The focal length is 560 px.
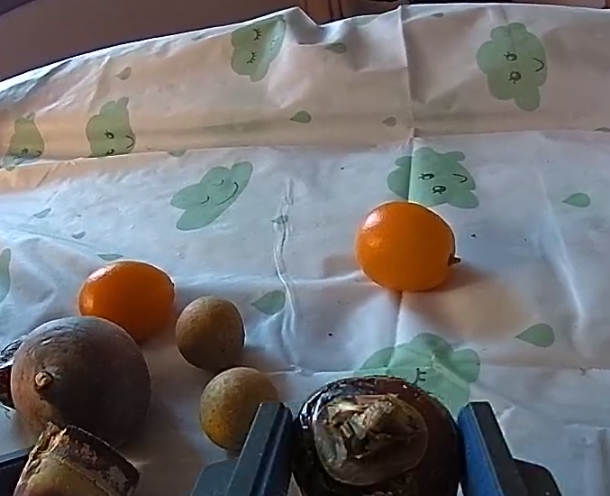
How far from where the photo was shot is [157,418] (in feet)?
0.613

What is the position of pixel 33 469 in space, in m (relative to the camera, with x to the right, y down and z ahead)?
(-0.076, 0.059, 0.131)

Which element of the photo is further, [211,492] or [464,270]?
[464,270]

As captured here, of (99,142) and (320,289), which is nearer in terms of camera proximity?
(320,289)

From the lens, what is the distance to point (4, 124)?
0.423m

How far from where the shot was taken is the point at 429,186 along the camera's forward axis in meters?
0.274

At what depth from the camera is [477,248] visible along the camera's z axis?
228 millimetres

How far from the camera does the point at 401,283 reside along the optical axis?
0.210m

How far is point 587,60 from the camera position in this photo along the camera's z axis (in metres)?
0.303

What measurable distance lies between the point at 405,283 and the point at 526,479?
0.417 ft

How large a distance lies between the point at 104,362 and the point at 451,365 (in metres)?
0.114

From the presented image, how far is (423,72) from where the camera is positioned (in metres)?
0.330

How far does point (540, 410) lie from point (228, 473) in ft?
0.356

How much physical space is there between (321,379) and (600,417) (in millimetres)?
95

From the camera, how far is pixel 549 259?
215 millimetres

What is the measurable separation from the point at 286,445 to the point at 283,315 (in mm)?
110

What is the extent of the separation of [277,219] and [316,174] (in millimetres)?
46

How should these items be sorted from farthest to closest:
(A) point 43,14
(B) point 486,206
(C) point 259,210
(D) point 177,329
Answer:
(A) point 43,14 → (C) point 259,210 → (B) point 486,206 → (D) point 177,329

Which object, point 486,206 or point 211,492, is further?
point 486,206

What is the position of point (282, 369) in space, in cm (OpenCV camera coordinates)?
(-0.8, 4.3, 19.6)

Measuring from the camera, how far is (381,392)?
113 mm

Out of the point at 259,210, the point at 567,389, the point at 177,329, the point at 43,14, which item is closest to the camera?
the point at 567,389

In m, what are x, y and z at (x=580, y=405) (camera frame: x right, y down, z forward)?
(0.087, 0.050, 0.156)
